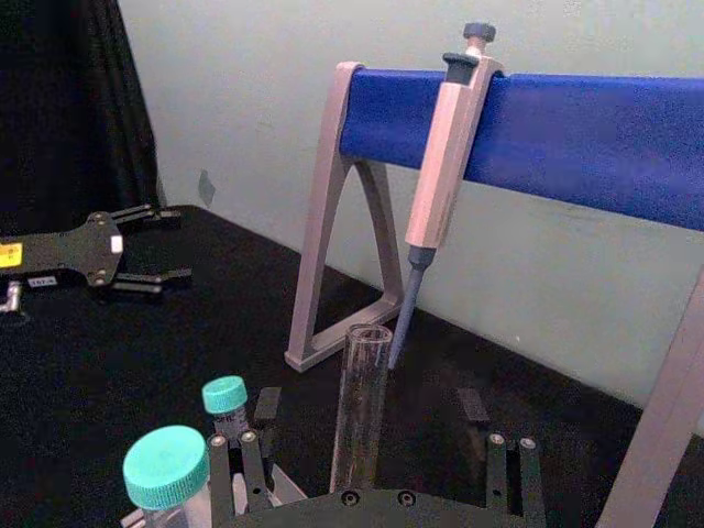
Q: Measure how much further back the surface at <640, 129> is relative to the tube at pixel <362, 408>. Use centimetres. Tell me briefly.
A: About 5.9 cm further away.
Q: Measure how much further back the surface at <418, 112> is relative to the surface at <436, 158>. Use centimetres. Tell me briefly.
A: About 4.3 cm further away.
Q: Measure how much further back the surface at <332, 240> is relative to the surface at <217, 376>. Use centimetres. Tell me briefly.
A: About 19.1 cm further away.
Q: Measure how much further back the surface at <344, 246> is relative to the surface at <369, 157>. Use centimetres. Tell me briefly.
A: About 24.9 cm further away.
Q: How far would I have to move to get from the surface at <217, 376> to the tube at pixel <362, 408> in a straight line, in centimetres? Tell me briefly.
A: Around 29.3 cm.
